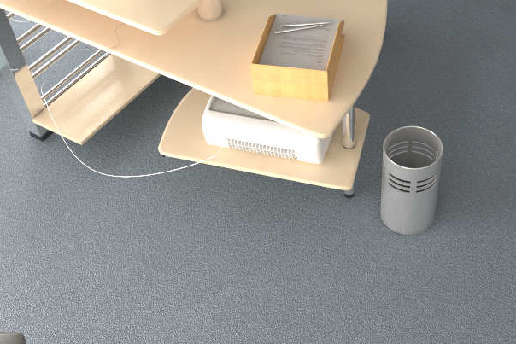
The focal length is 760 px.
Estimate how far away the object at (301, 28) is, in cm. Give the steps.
Edge pixels: (273, 31), (329, 23)
Real size ≈ 17.5 cm
Size in pixels = √((329 − 273)² + (31 − 23)²) = 57 px
Distance = focal length × real size / size in pixels = 760 × 17.5 / 57 = 233.3 cm
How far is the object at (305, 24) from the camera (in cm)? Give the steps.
Edge pixels: (280, 26), (331, 23)
Real size ≈ 15.9 cm
Size in pixels = √((331 − 280)² + (26 − 23)²) = 51 px
Distance = focal length × real size / size in pixels = 760 × 15.9 / 51 = 236.9 cm
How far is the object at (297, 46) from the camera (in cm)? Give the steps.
Edge pixels: (259, 46), (341, 46)
Real size ≈ 25.1 cm
Size in pixels = 341 − 259 = 82 px
Distance = focal length × real size / size in pixels = 760 × 25.1 / 82 = 232.6 cm
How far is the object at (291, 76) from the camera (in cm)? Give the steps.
Edge pixels: (252, 75), (342, 48)
Real size ≈ 29.0 cm
Size in pixels = √((342 − 252)² + (75 − 48)²) = 94 px
Distance = focal length × real size / size in pixels = 760 × 29.0 / 94 = 234.5 cm
